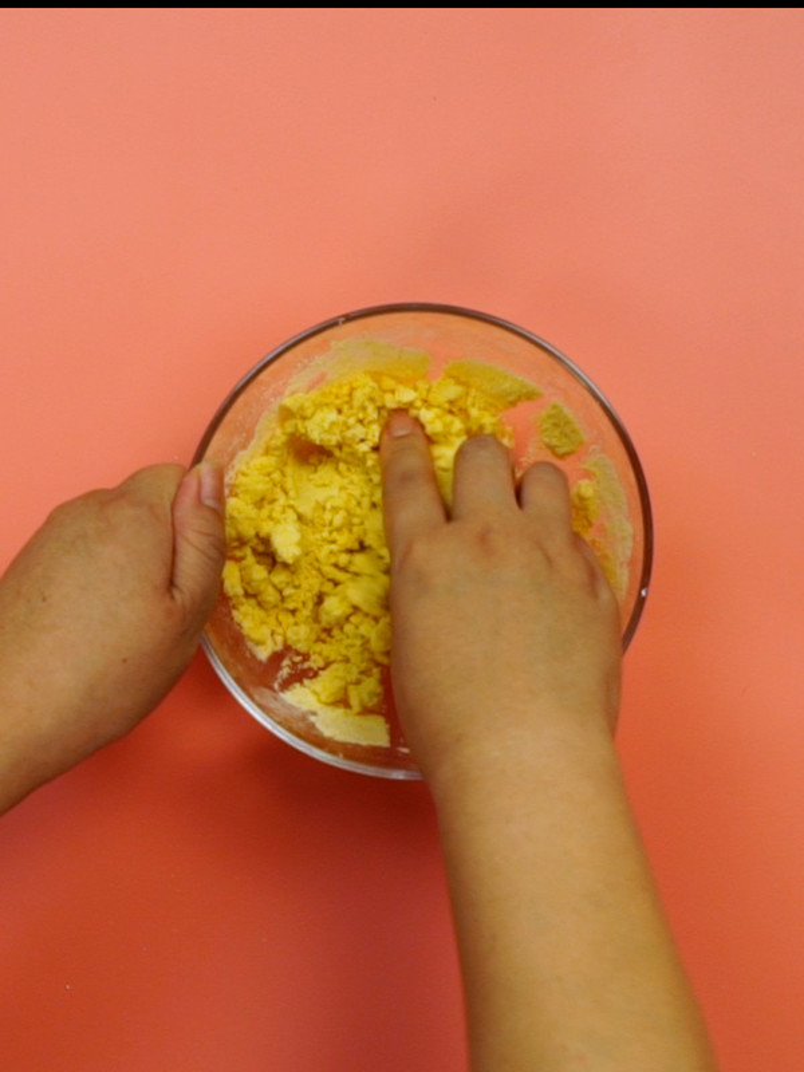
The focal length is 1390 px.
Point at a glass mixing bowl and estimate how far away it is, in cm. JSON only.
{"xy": [442, 347], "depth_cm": 54.2}
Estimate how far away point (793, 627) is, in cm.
56.8
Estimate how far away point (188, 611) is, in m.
0.490
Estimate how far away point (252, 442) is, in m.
0.536
